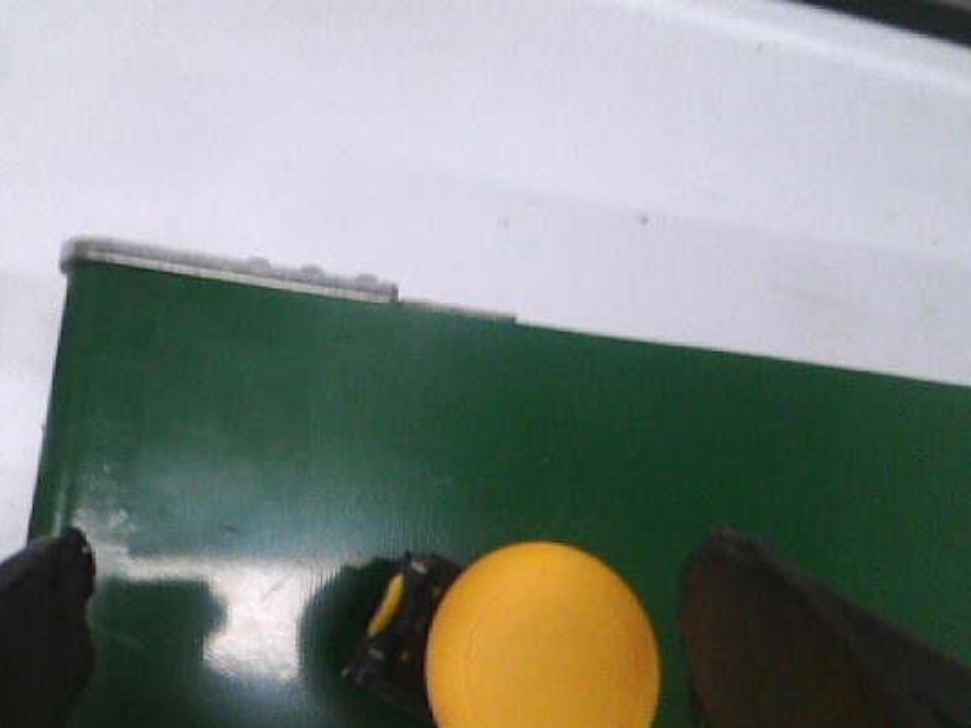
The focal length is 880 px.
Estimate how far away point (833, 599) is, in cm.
8.3
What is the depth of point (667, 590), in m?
0.23
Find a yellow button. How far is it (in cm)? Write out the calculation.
Position in the image: (541, 644)
Edges: (426, 672), (658, 672)
Span in the image = 658 − 426 = 232 px
True span ≈ 3.8 cm
Distance = focal length × true span ÷ span in the image = 880 × 3.8 ÷ 232 = 14.4 cm
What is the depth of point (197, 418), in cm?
20.6
